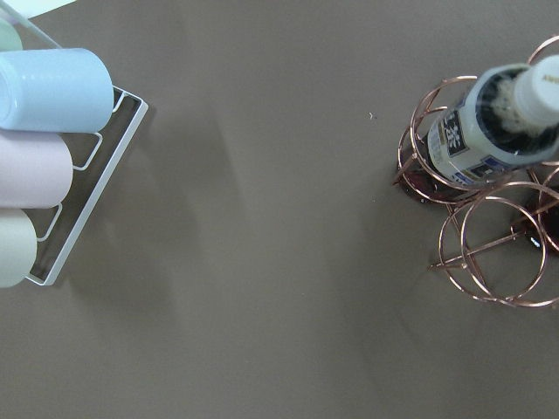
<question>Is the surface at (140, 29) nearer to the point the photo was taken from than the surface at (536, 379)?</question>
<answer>No.</answer>
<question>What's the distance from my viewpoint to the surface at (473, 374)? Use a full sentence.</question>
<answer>The surface at (473, 374) sits 14.6 inches from the camera.</answer>
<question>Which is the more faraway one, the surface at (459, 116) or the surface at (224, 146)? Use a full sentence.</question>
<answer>Between the surface at (459, 116) and the surface at (224, 146), the more distant from the lens is the surface at (224, 146).</answer>
